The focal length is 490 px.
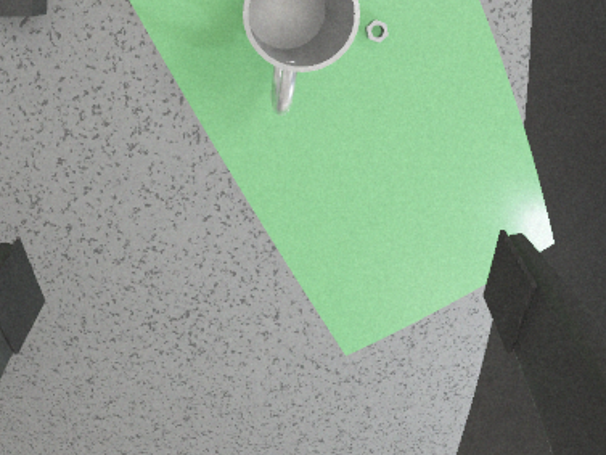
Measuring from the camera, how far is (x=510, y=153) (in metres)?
0.426

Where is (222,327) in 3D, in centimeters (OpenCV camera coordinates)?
(-7.8, 9.9, 47.2)

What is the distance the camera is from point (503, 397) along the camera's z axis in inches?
70.92

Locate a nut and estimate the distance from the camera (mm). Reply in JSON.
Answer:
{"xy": [383, 31], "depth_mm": 356}

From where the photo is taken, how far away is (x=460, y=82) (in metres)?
0.389

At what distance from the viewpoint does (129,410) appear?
514mm

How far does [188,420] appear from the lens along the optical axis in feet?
1.737

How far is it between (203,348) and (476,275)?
11.33 inches

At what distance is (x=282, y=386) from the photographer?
51.8 cm

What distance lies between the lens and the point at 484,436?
1.908 metres

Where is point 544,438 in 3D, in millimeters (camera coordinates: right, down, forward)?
(1146, 1038, 2016)

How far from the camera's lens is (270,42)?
35.2 centimetres

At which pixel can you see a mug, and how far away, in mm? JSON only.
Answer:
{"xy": [299, 20], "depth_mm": 347}
